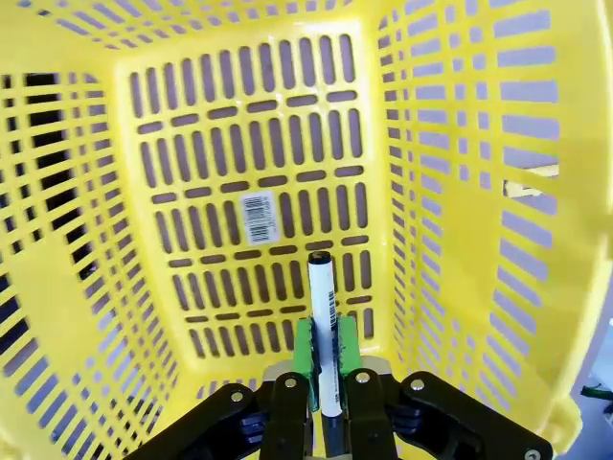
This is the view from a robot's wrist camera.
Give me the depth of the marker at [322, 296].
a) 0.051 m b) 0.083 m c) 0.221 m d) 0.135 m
d)
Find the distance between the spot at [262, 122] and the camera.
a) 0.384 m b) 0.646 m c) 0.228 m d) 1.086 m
c)
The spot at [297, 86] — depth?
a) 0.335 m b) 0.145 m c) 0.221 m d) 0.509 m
c)
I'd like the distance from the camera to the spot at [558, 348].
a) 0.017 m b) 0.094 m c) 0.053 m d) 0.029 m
b)
